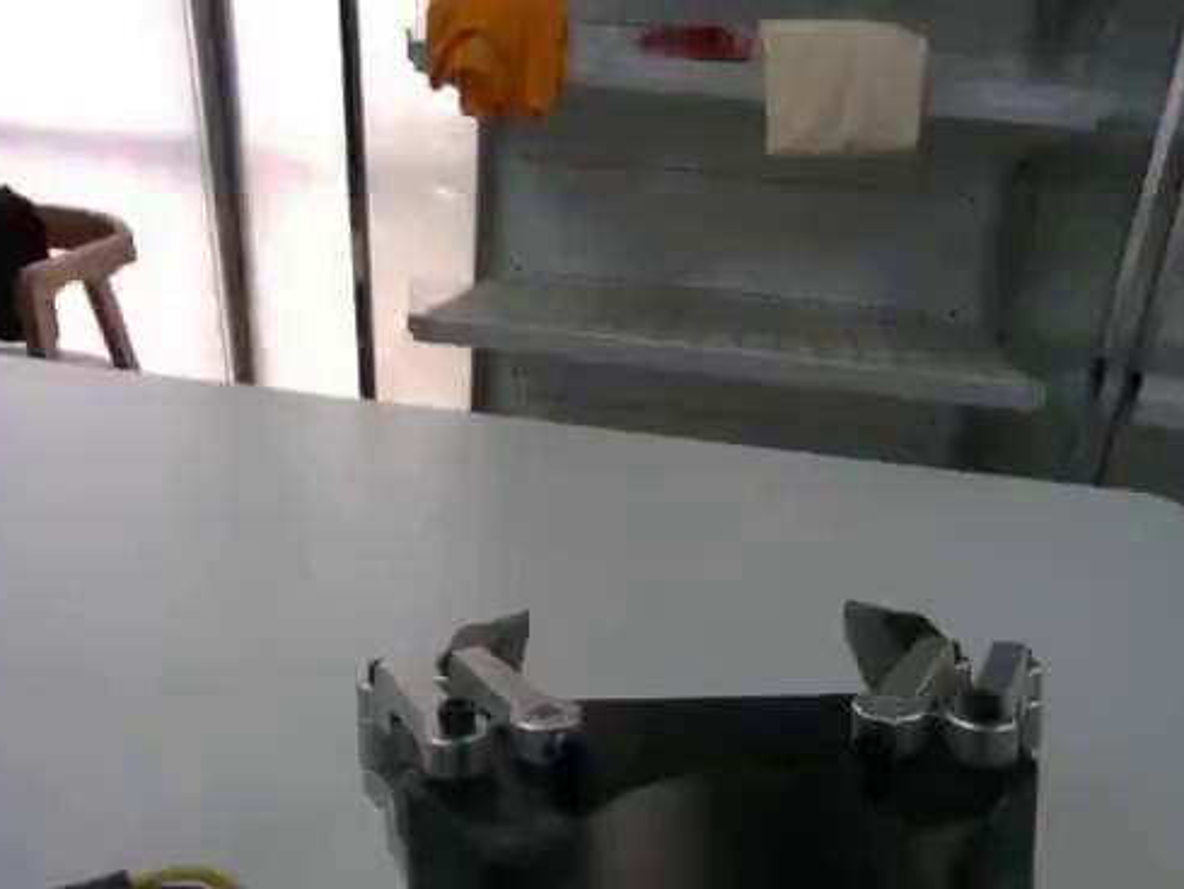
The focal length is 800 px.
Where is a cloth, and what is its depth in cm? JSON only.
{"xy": [844, 66], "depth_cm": 98.4}
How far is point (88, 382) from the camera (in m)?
0.609
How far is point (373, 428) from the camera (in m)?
0.571
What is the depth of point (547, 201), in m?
1.445
